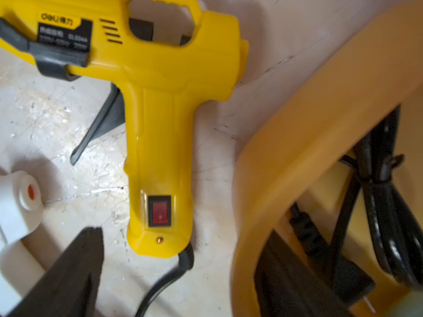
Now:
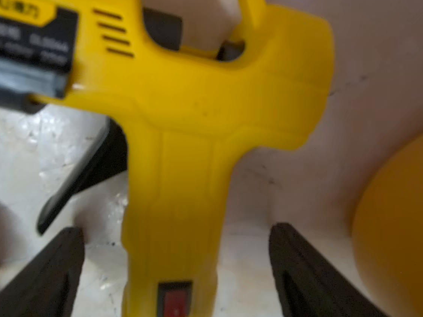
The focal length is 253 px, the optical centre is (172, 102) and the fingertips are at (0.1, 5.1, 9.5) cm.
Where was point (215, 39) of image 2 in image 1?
[182, 37]
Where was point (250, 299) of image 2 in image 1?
[225, 235]
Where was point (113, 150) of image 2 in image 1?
[115, 103]
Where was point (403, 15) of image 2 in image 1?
[312, 13]
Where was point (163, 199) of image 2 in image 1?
[146, 134]
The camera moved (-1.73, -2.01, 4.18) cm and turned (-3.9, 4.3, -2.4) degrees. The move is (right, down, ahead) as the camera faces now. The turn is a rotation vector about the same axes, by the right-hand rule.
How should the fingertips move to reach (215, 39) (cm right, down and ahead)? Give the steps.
In image 1: (182, 37)
Lens distortion: small
With the camera's turn undone = (182, 37) rotated by (3.9, -4.3, 2.4) degrees = (166, 18)
Parallax in x = 166 − 215 = -49 px
Pixels from centre = 166 − 172 = -6 px
Depth = (focal length × move right − pixels from centre × move ahead) / parallax = (253 × (-1.73) − (-6) × 4.18) / (-49) = (-437.69 − (-25.08)) / (-49) = -412.61 / (-49) = 8.4 cm
Right of the camera = (x − centre x) × depth / focal length = (215 − 172) × 8.4 / 253 = 1.4 cm
Down from the camera = (y − centre y) × depth / focal length = (39 − 102) × 8.4 / 253 = -2.1 cm
Offset = (right, down, depth) − fingertips = (1.4, -2.1, 8.4) − (0.1, 5.1, 9.5) = (1.3, -7.2, -1.1) cm
Between the fingers? no
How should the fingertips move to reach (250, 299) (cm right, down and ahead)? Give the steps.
In image 1: (225, 235)
Lens distortion: small
With the camera's turn undone = (225, 235) rotated by (3.9, -4.3, 2.4) degrees = (199, 214)
Parallax in y = 214 − 299 = -85 px
Pixels from centre = 214 − 102 = 112 px
Depth = (focal length × move down − pixels from centre × move ahead) / parallax = (253 × (-2.01) − 112 × 4.18) / (-85) = (-508.53 − 468.16) / (-85) = -976.69 / (-85) = 11.5 cm
Right of the camera ≈ 3.5 cm
Down from the camera ≈ 8.3 cm
Offset = (right, down, depth) − fingertips = (3.5, 8.3, 11.5) − (0.1, 5.1, 9.5) = (3.4, 3.2, 2.0) cm
Between the fingers? no
